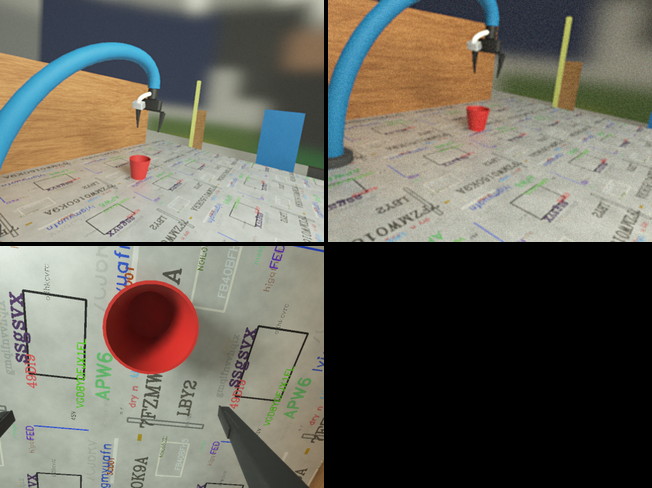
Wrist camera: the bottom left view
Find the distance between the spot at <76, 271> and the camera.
Roughly 0.261 meters.

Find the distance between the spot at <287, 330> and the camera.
Roughly 0.306 meters.

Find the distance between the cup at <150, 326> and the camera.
Roughly 0.288 meters.

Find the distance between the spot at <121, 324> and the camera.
Roughly 0.258 meters.

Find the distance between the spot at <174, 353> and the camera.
Roughly 0.241 meters.

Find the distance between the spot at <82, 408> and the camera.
Roughly 0.335 meters.

